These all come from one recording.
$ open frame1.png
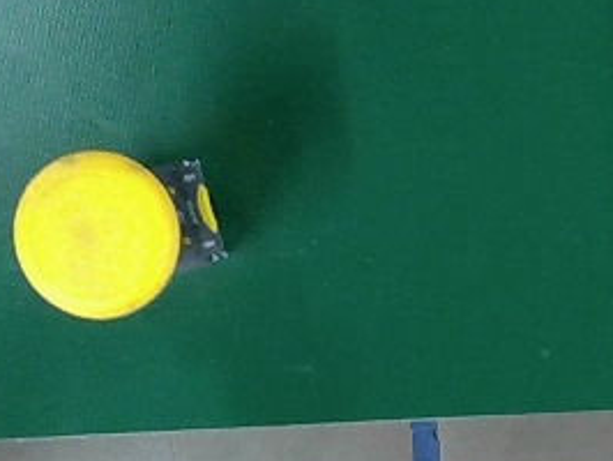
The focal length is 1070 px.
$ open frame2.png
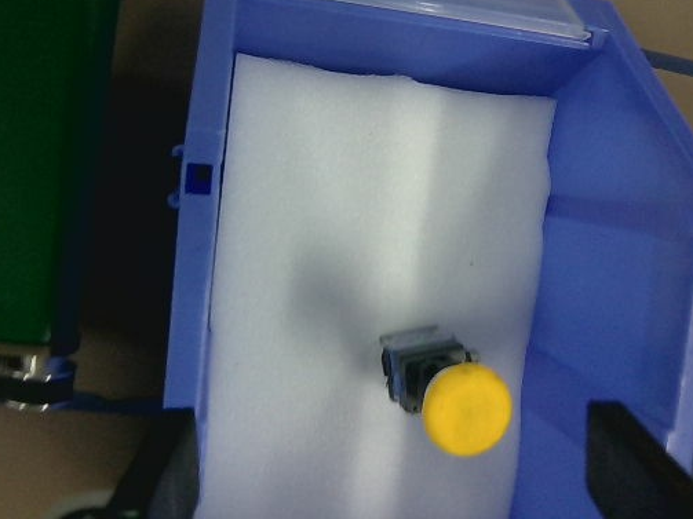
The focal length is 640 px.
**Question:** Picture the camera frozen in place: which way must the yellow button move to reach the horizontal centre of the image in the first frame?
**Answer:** right

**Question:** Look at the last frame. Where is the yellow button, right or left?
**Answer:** right

